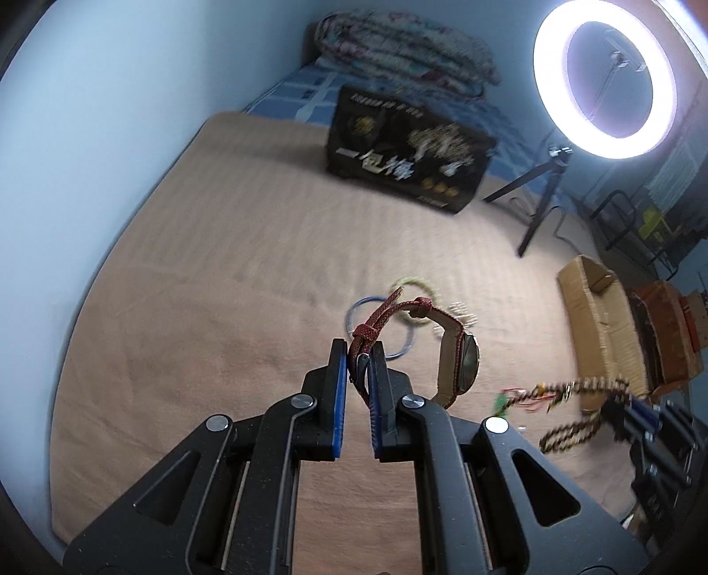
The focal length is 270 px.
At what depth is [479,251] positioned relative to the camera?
1.250 feet

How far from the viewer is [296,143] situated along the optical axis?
430 millimetres

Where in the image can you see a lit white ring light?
[605,80]

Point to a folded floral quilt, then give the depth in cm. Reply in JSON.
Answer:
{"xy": [406, 49], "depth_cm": 73.8}

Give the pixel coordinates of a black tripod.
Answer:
(542, 193)

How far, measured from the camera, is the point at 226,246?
287 millimetres

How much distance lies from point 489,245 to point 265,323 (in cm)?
34.9

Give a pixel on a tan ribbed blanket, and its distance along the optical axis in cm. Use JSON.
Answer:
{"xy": [230, 247], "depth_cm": 28.8}

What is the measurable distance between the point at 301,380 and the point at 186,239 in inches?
8.34

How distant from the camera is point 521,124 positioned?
1.297 m

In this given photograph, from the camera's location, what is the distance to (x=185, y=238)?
10.98 inches

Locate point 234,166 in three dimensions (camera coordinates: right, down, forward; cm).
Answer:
(-18.5, -17.1, 36.4)

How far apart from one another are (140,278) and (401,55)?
1081mm

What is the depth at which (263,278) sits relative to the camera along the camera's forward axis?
277 mm

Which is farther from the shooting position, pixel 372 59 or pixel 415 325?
pixel 372 59

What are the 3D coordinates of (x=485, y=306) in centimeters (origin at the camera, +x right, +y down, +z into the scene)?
(17.0, 3.6, 32.4)

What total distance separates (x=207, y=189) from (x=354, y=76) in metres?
0.820

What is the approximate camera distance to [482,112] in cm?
97.2

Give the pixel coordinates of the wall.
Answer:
[155, 88]

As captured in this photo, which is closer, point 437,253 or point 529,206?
point 437,253

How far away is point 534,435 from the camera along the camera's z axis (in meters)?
0.233

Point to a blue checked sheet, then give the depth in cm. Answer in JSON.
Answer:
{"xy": [310, 96], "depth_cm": 63.0}

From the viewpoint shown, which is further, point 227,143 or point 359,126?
point 227,143
